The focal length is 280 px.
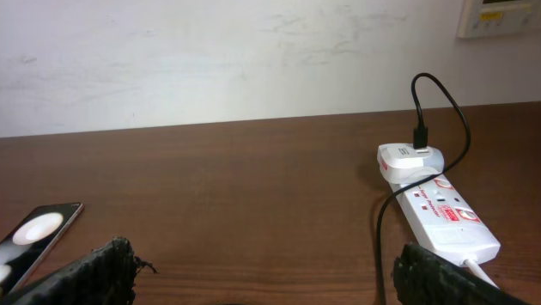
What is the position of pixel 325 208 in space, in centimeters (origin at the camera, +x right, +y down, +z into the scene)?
(6.9, 7.1, 35.5)

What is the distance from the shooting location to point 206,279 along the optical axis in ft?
0.916

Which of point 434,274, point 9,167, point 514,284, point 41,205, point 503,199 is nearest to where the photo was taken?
point 434,274

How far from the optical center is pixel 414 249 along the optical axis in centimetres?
8.7

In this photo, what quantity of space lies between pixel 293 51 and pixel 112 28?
0.365 m

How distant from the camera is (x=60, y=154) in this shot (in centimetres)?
56.4

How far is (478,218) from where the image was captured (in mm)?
287

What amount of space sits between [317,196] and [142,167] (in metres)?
0.312

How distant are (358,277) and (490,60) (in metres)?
0.553

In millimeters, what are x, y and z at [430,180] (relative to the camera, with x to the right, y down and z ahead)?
(196, 35, 342)

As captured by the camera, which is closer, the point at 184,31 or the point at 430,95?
the point at 184,31

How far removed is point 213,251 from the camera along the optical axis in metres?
0.310

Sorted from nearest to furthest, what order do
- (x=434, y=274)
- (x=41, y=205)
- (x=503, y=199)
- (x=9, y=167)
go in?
(x=434, y=274)
(x=503, y=199)
(x=41, y=205)
(x=9, y=167)

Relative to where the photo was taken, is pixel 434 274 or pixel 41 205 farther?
pixel 41 205

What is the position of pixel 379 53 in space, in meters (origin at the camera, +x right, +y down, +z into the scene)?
(0.218, -0.197, 0.555)

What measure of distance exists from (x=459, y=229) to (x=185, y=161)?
0.404 metres

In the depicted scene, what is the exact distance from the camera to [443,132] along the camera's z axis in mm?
506

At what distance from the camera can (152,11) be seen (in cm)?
53.1

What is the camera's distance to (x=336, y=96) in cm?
60.0

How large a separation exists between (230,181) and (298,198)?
112mm

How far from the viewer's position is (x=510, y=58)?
0.555 metres

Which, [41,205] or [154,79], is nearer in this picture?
[41,205]

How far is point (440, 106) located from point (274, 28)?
1.296 feet
